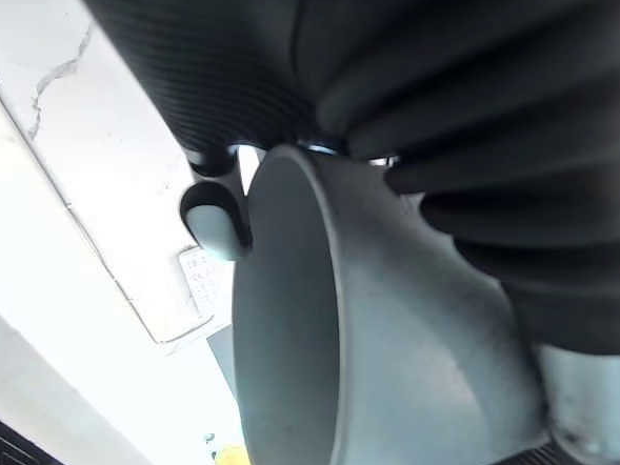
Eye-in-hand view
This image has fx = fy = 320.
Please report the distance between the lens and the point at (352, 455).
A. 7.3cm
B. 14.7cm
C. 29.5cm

A. 7.3cm

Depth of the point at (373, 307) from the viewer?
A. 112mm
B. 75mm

B. 75mm

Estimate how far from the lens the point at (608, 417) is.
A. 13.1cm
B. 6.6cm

B. 6.6cm

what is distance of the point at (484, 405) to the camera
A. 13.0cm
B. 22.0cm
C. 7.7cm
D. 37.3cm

C. 7.7cm

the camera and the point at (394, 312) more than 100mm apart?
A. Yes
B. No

B. No

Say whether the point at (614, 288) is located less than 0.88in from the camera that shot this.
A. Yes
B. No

B. No

